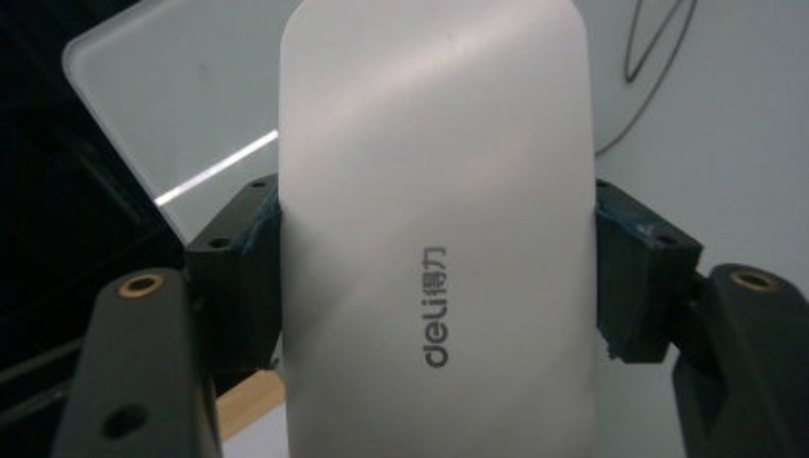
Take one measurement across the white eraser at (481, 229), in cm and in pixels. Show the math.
Physical size: about 7.1 cm
Edges: (283, 229), (594, 229)
Apparent size = 594 - 283 = 311 px
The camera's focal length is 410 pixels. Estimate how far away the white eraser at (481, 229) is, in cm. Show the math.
Depth = focal length * physical size / apparent size = 410 * 7.1 / 311 = 9.4 cm
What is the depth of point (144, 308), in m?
0.067
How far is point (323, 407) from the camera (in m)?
0.094
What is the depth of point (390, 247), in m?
0.094
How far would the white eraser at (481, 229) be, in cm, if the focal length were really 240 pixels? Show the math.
Depth = focal length * physical size / apparent size = 240 * 7.1 / 311 = 5.5 cm
